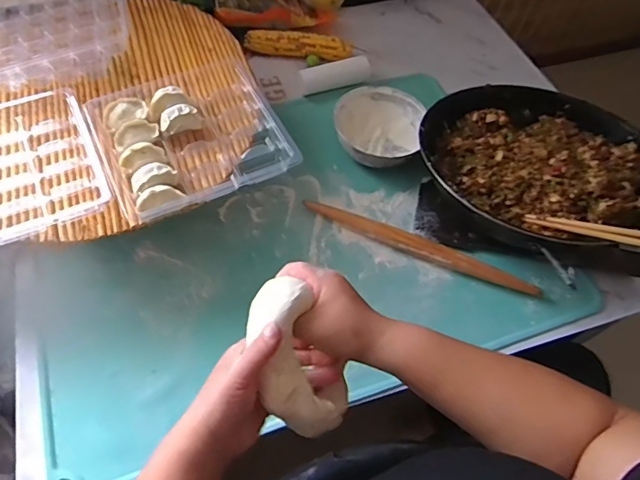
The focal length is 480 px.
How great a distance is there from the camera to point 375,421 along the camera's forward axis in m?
0.674

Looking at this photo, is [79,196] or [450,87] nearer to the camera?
[79,196]

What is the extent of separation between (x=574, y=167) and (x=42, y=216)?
0.650 metres

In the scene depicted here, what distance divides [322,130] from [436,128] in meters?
0.175

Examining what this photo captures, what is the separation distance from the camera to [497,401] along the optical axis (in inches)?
15.27

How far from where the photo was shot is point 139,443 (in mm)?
508

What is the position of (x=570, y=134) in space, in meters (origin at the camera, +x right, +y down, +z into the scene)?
(0.347, -0.146, 0.688)

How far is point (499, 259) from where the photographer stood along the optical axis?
67.3 cm

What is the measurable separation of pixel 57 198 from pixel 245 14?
0.528 meters

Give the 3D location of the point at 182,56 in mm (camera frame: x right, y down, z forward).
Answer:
(-198, -264, 673)

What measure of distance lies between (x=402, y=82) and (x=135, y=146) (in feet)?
1.626

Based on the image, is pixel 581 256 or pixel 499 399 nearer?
pixel 499 399

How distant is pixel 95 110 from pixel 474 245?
0.538 meters

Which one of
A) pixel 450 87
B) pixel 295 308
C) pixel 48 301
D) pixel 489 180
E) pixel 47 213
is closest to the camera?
pixel 295 308

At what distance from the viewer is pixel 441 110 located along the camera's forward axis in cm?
73.0

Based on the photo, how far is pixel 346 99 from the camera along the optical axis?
0.758 m

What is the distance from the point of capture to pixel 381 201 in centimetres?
70.6

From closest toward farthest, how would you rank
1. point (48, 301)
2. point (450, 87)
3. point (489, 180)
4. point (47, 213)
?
point (47, 213)
point (48, 301)
point (489, 180)
point (450, 87)

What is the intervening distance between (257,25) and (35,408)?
2.373 ft

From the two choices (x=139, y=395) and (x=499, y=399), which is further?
(x=139, y=395)

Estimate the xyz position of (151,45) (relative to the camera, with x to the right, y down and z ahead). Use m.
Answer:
(-0.246, -0.283, 0.677)

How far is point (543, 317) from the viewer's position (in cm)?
62.0

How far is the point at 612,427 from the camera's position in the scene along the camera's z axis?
0.384 meters
